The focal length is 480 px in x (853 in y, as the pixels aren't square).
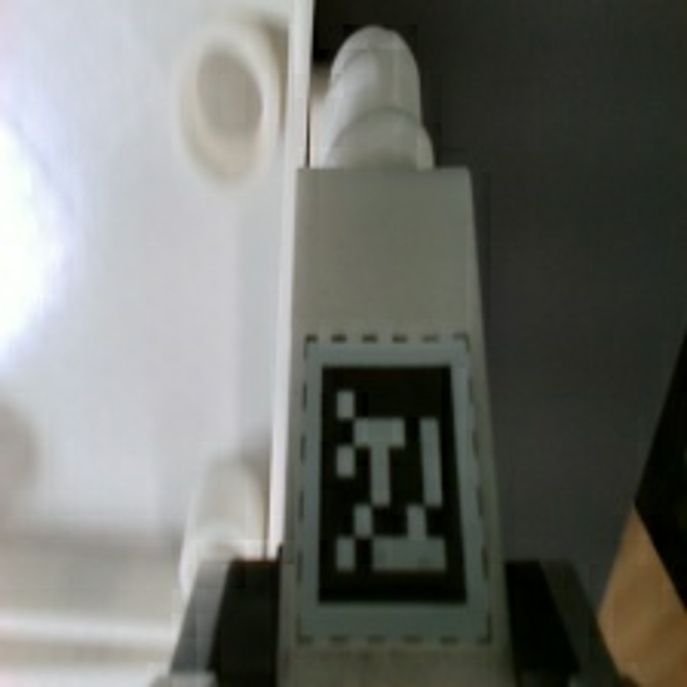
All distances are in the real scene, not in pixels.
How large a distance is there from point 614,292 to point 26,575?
10.60 inches

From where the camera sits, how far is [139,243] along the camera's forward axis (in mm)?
188

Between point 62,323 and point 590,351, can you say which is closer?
point 62,323

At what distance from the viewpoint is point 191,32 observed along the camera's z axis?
0.17 metres

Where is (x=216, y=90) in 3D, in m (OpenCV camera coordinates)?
(-0.047, -0.049, 0.172)

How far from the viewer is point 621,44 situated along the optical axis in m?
0.18

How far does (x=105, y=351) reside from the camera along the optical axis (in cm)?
20.0

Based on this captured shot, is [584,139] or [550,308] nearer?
[584,139]

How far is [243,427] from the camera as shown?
8.47 inches

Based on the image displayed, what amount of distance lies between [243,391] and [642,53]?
174 mm

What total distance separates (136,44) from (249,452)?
10.4cm

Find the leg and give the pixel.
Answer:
(375, 108)

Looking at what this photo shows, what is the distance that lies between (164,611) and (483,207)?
0.548 feet

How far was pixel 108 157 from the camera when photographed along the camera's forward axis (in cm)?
17.6

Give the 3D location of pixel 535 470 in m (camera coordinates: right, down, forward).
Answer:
(0.093, 0.037, 0.243)

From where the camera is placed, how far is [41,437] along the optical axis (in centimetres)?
20.8

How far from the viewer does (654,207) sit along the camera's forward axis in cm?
20.3

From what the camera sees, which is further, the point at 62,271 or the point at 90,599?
the point at 90,599
